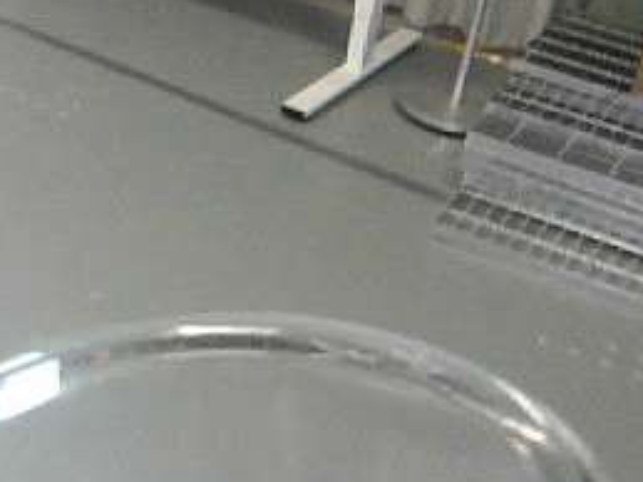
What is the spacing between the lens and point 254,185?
2367 millimetres

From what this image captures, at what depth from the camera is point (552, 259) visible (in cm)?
229.8

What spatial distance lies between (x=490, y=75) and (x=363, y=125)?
0.461 meters

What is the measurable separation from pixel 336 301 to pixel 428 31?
1.326m

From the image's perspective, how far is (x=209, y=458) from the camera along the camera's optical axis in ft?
0.404

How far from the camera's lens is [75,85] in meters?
2.607

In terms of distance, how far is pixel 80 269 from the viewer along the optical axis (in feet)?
6.600

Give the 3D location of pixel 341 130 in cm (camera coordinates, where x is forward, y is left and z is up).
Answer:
(264.8, -4.0, 23.7)

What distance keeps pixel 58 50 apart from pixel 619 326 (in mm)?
1386

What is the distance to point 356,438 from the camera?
123mm

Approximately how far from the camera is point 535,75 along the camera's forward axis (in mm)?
2564

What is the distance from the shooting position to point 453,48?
315.5 cm

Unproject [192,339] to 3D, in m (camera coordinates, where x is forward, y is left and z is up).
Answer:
(0.126, 0.013, -0.010)

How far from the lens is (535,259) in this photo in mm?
2295

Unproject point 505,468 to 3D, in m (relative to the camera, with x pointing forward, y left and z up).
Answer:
(0.117, -0.017, -0.021)

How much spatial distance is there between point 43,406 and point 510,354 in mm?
1947
